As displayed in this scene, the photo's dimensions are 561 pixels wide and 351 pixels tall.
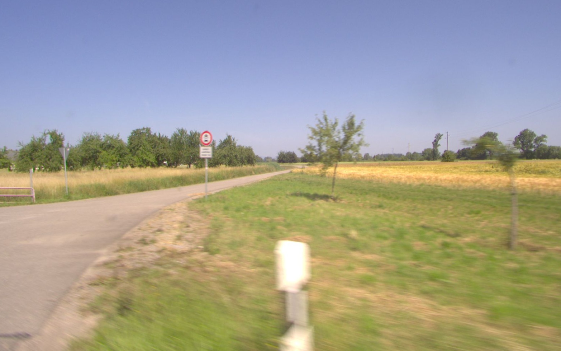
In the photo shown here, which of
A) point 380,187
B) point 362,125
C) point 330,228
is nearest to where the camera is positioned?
point 330,228

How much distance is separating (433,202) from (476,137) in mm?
9434

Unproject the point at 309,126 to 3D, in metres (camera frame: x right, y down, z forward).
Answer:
(1.44, -2.32, 17.21)

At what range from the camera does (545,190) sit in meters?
19.1

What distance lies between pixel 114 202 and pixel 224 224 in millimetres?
9135

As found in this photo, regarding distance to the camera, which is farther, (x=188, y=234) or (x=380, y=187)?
(x=380, y=187)

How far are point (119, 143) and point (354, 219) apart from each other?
70.5 m

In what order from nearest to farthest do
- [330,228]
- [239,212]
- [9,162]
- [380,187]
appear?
[330,228]
[239,212]
[380,187]
[9,162]

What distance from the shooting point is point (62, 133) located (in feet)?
202

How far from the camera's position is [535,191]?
19288 mm

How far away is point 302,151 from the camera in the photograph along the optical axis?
17857mm

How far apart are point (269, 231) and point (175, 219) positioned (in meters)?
3.13

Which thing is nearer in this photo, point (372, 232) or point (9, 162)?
point (372, 232)

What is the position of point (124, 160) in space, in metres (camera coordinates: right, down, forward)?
(-30.56, -2.82, 69.80)

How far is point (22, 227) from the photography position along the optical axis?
9581mm

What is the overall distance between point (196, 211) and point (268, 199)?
17.2 feet

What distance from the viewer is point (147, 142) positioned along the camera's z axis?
70.5 metres

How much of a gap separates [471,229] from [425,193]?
10.2 metres

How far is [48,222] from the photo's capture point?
10.3 meters

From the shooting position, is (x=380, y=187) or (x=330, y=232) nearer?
(x=330, y=232)

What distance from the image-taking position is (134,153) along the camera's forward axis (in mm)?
72967

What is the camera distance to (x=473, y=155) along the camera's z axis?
9.94 meters

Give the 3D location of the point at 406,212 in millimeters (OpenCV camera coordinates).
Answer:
(5758, 1619, 15957)
